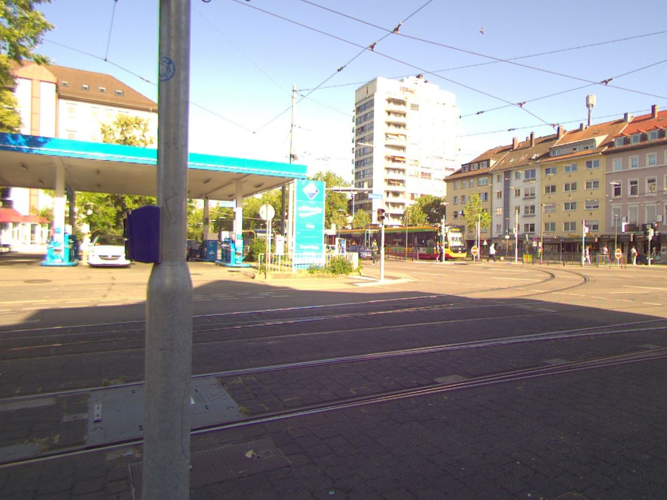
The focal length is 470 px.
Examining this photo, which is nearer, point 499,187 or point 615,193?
point 615,193

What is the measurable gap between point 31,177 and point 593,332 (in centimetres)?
3187

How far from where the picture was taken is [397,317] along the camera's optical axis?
832 cm

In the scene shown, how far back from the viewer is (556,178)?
6702 centimetres

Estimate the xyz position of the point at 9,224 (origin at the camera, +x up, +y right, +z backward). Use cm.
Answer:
(237, -3093, -4753)

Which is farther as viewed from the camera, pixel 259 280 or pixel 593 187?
pixel 593 187

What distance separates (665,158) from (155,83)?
6916 centimetres

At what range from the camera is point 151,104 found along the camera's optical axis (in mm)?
1638

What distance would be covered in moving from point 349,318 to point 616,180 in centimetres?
5318

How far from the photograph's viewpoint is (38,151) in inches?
806

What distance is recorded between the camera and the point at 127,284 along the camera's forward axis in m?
14.9

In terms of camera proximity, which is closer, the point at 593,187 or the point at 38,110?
the point at 38,110

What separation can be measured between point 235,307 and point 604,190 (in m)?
64.2

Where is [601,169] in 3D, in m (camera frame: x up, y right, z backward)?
(10.58, 36.57, -60.60)

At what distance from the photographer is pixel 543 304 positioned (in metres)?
10.2

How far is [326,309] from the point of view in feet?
30.7

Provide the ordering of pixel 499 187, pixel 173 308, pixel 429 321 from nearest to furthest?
pixel 429 321 → pixel 173 308 → pixel 499 187

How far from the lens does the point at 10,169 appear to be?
85.4 ft

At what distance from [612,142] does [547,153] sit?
10.3m

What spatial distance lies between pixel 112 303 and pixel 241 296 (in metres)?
2.91

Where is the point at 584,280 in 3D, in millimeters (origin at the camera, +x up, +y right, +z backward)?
(-1126, 9491, -16920)

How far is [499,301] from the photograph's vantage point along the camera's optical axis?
10.7 metres

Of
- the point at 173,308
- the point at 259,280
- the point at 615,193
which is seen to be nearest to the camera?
the point at 173,308
